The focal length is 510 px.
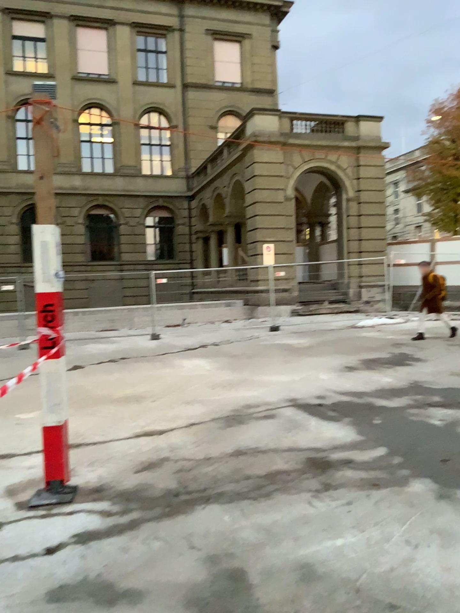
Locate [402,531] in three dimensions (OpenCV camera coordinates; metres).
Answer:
(0.98, 1.31, 2.88)

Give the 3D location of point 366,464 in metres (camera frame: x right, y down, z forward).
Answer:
(1.06, 1.27, 3.93)

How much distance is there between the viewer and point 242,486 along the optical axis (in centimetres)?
369

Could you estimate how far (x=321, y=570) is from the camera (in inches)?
101

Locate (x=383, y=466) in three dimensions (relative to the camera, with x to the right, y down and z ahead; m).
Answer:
(1.17, 1.27, 3.87)

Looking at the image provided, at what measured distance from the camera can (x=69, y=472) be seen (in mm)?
4191

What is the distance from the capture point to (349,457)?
4.11m

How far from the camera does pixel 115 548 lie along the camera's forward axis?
2.91m

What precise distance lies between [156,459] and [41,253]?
1.97 meters

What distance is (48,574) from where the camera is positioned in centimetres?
268

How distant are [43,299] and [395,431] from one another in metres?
3.25

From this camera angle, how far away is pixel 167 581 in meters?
2.55

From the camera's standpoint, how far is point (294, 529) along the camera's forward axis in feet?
9.82

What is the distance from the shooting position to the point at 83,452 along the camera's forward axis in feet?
15.2
